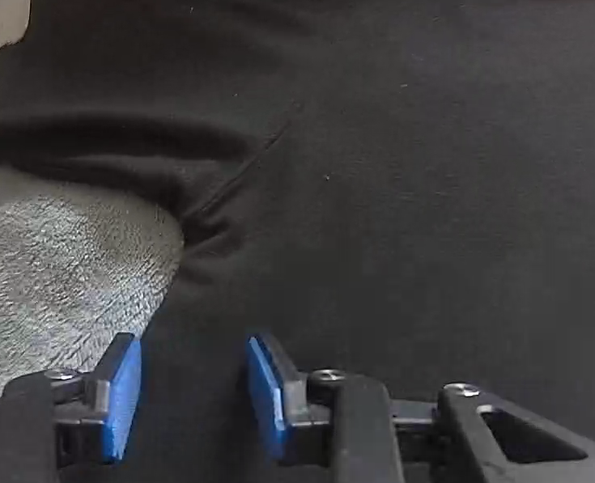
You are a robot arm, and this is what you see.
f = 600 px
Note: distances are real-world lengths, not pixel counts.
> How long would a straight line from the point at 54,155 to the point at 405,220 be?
around 12.7 cm
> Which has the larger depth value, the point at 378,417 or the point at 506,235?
the point at 506,235
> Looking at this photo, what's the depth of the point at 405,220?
around 17.7 cm
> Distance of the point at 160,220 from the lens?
around 19.5 cm
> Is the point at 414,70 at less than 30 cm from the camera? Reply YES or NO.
YES
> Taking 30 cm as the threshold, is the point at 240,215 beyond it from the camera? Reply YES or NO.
NO
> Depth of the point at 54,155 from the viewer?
around 20.8 cm
